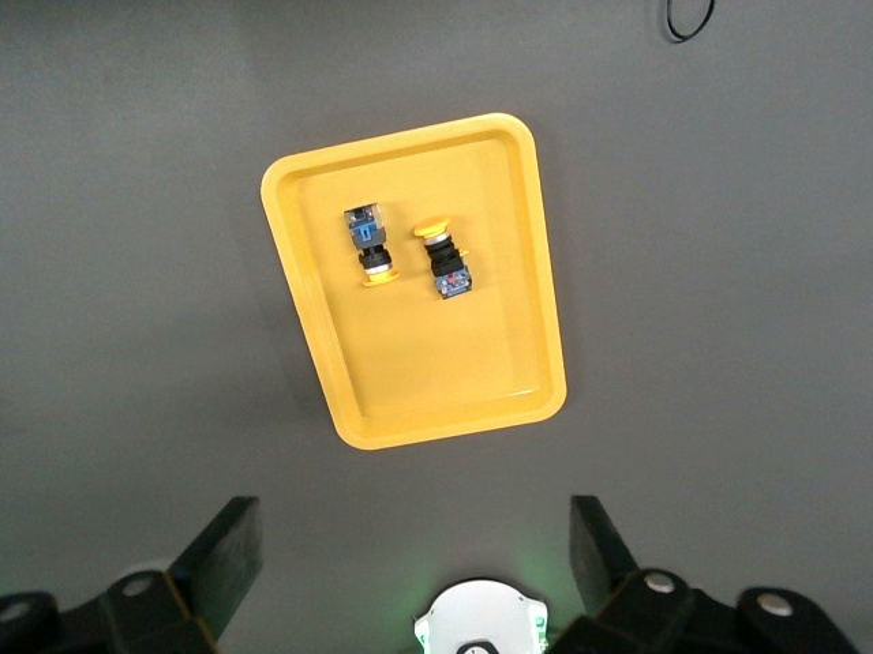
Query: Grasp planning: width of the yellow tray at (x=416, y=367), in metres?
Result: About 0.264 m.
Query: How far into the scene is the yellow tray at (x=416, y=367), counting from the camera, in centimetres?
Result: About 60.7 cm.
